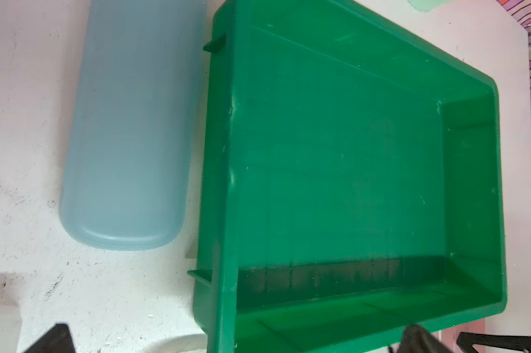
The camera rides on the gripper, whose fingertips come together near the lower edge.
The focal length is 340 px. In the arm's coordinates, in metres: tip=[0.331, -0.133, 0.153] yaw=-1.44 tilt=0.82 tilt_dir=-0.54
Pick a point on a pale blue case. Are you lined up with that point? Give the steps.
Pale blue case: at (135, 79)
Spot straight below the gripper: (112, 268)
Error right in the image ≈ 0.003 m
Error up in the image ≈ 0.110 m
Image right, in the arm's axes = (cos(yaw), sin(yaw)) = (cos(-1.44), sin(-1.44)) = (0.130, -0.991)
Image up, in the arm's axes = (-sin(yaw), cos(yaw)) = (0.991, 0.130)
Move = error right * image right + error up * image up = 0.003 * (0.130, -0.991) + 0.110 * (0.991, 0.130) = (0.109, 0.011) m
Target = tip + move = (0.331, -0.133) + (0.109, 0.011) = (0.440, -0.122) m
Length of the move = sqrt(0.109^2 + 0.011^2) = 0.110 m
Lined up (within 0.02 m)? 0.110 >= 0.02, so no
